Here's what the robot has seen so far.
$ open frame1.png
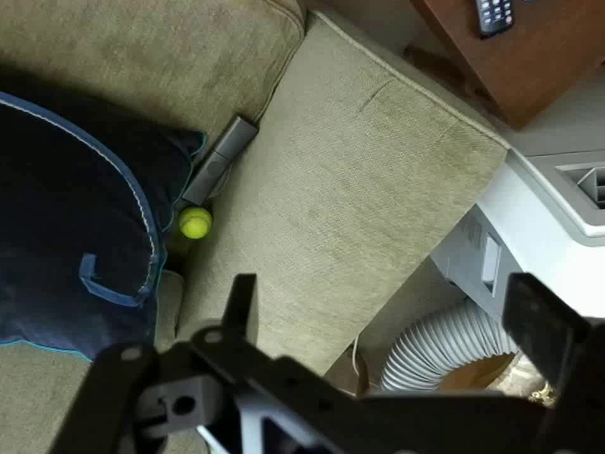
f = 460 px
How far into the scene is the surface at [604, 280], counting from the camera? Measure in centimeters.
About 58.3 cm
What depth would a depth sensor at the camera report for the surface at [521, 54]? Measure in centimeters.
About 69.7 cm
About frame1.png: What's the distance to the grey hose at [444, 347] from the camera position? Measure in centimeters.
About 103.2 cm
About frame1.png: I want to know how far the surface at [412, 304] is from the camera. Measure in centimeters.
About 126.2 cm
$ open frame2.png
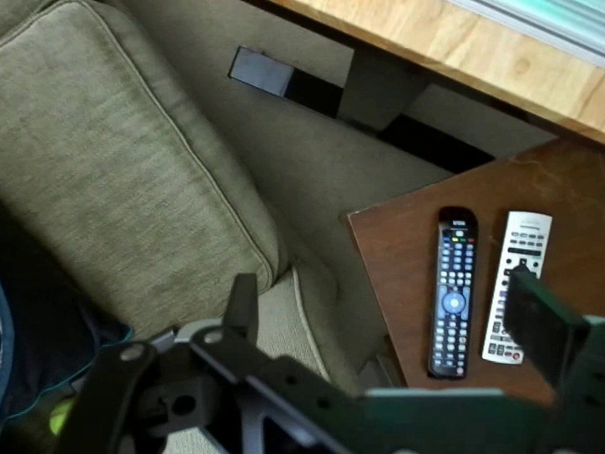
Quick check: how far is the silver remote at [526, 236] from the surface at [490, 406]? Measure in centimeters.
About 52.5 cm
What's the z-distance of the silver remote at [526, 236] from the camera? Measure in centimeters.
About 56.3 cm
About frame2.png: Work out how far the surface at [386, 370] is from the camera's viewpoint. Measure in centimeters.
About 106.7 cm
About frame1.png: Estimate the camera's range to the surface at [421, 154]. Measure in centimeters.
About 60.8 cm
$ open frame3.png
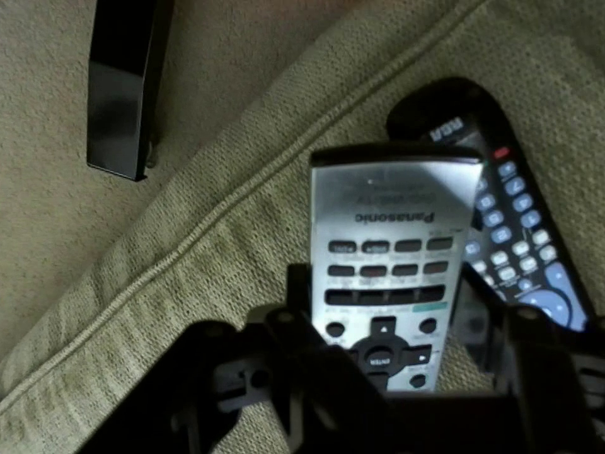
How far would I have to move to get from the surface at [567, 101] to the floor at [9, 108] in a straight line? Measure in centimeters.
About 79.7 cm
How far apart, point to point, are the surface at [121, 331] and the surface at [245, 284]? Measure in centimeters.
About 9.5 cm
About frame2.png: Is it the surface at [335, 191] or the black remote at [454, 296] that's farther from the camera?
The surface at [335, 191]
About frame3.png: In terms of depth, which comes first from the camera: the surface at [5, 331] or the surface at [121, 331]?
The surface at [121, 331]
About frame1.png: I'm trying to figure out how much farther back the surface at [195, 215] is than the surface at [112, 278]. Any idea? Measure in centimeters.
About 24.2 cm
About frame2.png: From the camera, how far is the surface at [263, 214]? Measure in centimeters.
About 79.7 cm
